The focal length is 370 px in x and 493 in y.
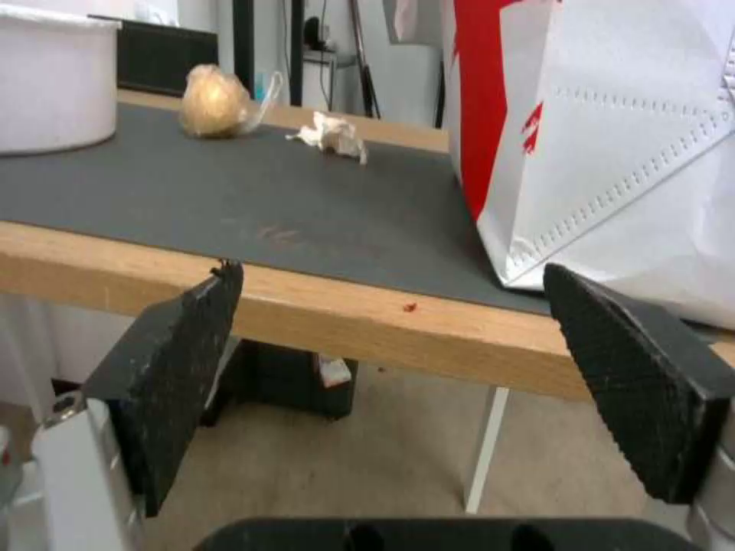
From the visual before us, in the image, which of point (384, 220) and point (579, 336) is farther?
point (384, 220)

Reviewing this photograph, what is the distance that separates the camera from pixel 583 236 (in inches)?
9.48

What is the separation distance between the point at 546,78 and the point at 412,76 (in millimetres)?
2851

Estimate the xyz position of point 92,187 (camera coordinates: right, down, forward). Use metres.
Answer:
(-0.241, -0.055, 0.324)

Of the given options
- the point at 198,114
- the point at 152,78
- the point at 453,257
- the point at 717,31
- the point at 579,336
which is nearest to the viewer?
the point at 579,336

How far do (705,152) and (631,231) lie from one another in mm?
48

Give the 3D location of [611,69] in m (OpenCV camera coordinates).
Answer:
(0.140, -0.087, 0.213)

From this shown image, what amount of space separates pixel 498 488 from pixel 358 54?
2428 mm

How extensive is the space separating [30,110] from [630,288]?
19.68 inches

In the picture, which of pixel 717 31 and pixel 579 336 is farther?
pixel 717 31

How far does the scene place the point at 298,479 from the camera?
3.540 ft

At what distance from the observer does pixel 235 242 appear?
0.277 m

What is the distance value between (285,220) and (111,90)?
0.262m

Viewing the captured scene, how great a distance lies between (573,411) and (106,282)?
154.1cm

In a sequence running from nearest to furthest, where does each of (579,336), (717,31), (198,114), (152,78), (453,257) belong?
(579,336), (717,31), (453,257), (198,114), (152,78)

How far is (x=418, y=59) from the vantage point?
281.2 cm

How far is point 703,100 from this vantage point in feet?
0.689

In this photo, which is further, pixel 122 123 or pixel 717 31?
pixel 122 123

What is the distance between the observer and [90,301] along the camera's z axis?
0.795ft

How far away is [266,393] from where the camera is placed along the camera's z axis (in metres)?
1.275

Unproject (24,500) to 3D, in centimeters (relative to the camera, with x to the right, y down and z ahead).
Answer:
(-5.8, 2.9, 6.3)

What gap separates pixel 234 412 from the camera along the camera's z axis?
1239 mm

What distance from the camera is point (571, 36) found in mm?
213
